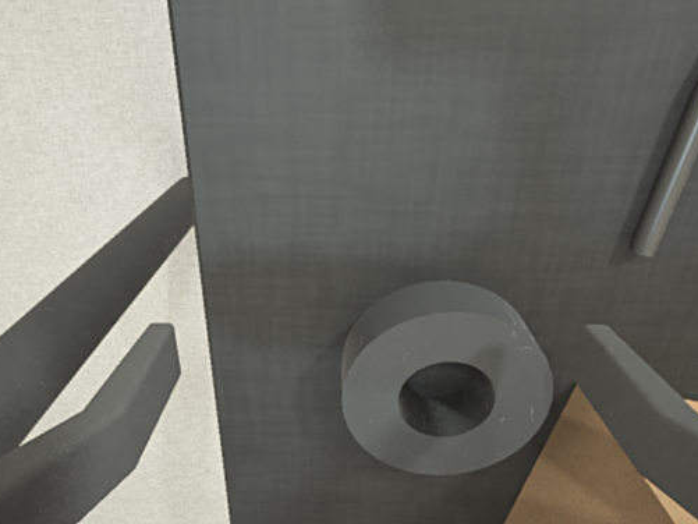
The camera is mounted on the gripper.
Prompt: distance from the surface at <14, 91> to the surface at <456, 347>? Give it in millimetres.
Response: 1147 mm

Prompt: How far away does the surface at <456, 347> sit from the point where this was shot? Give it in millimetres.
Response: 146 mm

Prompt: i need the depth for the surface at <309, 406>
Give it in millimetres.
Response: 182 mm

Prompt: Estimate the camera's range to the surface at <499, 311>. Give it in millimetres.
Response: 147 mm

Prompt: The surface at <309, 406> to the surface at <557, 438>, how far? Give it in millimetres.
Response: 95 mm

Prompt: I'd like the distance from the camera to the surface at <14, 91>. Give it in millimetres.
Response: 933 mm

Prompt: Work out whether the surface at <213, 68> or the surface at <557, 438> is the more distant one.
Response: the surface at <557, 438>

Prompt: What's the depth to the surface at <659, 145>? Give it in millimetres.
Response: 137 mm

